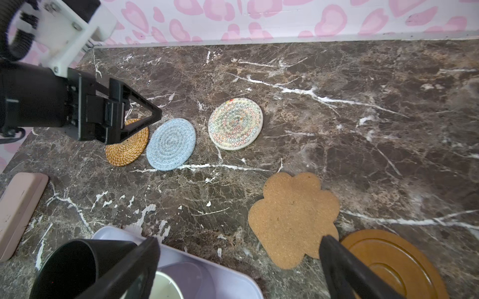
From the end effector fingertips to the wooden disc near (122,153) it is 0.36 m.
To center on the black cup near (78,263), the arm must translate left.
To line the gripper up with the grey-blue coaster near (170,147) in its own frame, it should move 0.13 m left and 0.06 m down.
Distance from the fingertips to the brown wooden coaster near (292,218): 0.17 m.
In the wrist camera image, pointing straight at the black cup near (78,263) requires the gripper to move down.
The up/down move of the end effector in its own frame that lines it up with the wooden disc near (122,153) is 0.08 m down.
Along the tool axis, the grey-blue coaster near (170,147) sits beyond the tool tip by 0.24 m.
